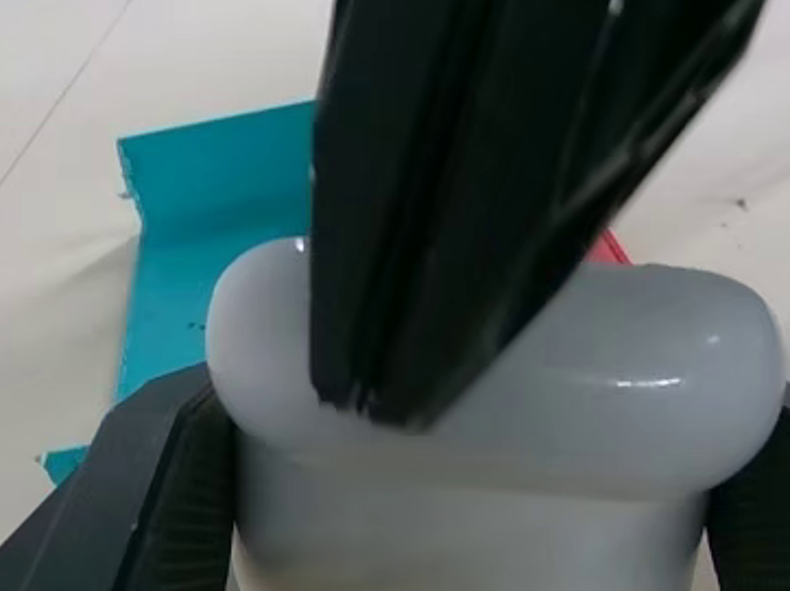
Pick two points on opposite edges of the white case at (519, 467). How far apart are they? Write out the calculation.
True span ≈ 4.5 cm
Opposite edges: (237, 449), (723, 481)
Apparent span = √((723 - 237)² + (481 - 449)²) = 487 px
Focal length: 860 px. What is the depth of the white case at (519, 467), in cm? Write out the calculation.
Distance = focal length · true span / apparent span = 860 · 4.5 / 487 = 7.9 cm
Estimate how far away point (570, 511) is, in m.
0.08
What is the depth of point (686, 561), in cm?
8.6
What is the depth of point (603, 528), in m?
0.08
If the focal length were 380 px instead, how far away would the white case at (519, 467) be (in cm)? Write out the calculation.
Distance = focal length · true span / apparent span = 380 · 4.5 / 487 = 3.5 cm
